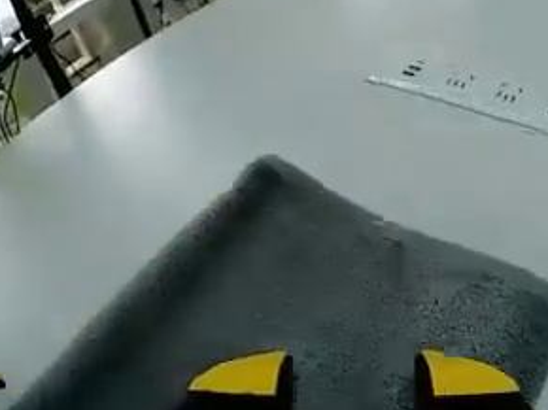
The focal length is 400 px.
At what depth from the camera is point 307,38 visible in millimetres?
406

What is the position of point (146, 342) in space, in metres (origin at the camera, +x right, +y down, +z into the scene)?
(-0.061, 0.063, 0.172)

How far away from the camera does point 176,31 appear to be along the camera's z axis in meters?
0.59

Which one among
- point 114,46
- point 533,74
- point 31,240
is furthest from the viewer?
point 114,46

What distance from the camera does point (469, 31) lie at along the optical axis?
1.061 ft

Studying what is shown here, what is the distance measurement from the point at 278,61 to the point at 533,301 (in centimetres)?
33.4

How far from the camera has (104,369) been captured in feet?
0.55

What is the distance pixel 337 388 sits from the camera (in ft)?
0.44

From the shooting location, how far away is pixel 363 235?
0.17 meters

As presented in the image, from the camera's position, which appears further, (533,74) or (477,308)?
(533,74)

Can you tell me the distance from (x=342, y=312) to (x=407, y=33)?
1.006 feet

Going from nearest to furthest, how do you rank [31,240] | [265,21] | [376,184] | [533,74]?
[376,184] → [533,74] → [31,240] → [265,21]

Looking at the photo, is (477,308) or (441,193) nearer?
(477,308)

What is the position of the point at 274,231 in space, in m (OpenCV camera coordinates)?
(0.000, 0.013, 0.192)

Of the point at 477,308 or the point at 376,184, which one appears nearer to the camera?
the point at 477,308

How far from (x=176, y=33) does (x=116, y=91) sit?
16.5 cm

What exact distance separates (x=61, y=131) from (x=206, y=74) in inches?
8.43

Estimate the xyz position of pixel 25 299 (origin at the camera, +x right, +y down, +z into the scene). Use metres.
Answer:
(-0.196, 0.075, 0.263)

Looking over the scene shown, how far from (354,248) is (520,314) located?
0.251 feet

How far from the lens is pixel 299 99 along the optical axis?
32.0cm

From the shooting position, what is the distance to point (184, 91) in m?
0.41

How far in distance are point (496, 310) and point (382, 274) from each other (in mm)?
49

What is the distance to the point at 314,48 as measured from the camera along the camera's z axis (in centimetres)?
38.4
